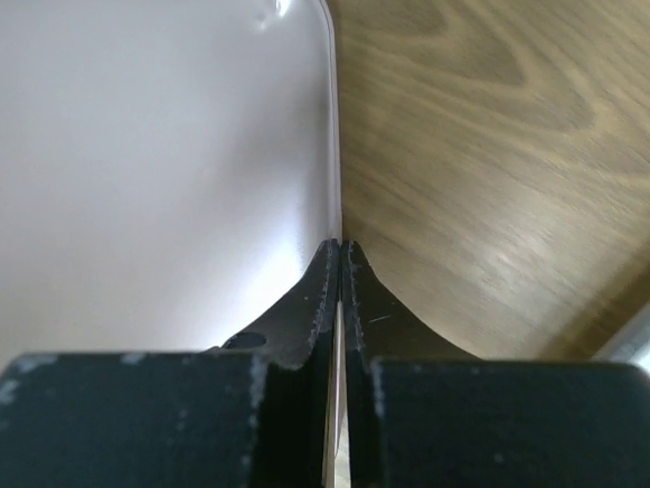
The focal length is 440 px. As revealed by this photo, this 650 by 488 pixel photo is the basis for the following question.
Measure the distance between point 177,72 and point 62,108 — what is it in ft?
0.135

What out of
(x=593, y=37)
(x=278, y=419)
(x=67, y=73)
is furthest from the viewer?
(x=67, y=73)

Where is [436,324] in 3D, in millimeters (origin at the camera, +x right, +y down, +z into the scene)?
(36, 26, 140)

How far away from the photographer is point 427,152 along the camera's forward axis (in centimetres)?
13.1

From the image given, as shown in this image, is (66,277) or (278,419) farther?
(66,277)

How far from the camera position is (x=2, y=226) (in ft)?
0.515

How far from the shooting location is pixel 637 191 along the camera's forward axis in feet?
0.409

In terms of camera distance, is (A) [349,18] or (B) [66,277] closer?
(A) [349,18]

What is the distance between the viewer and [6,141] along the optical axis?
5.83 inches

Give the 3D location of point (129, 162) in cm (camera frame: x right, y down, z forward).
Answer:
(-6.4, -2.7, 14.5)

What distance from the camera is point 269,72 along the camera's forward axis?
0.132 meters

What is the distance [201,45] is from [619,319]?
153 millimetres

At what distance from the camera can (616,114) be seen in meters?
0.122

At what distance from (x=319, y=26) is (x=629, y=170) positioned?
0.327ft

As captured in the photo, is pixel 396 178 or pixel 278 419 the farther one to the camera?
pixel 396 178

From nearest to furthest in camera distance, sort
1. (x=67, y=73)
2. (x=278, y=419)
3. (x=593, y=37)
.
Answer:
(x=278, y=419)
(x=593, y=37)
(x=67, y=73)

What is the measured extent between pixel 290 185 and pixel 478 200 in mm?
58

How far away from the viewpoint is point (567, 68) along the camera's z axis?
12.2 centimetres

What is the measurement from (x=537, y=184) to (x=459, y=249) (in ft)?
0.098

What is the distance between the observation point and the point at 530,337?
13.6 centimetres

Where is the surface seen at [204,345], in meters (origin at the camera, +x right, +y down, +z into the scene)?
(-0.044, 0.037, 0.159)

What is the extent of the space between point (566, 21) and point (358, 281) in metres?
0.094

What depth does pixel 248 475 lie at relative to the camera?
0.029 metres
